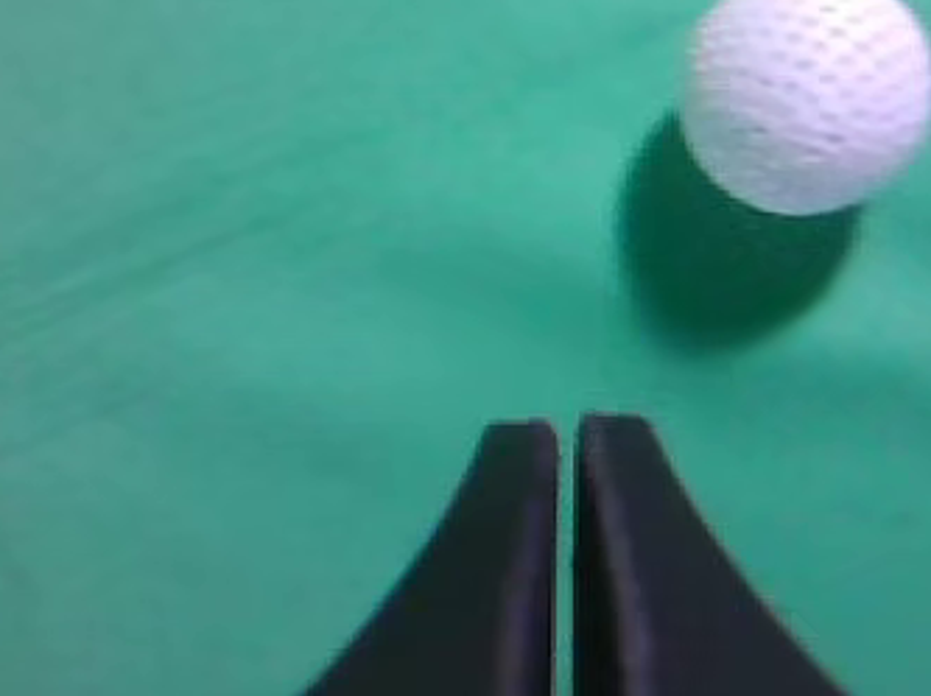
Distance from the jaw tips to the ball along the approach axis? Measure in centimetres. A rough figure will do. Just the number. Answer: 9
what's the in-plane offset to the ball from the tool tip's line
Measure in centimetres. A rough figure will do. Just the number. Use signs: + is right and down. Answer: (+3, -1)
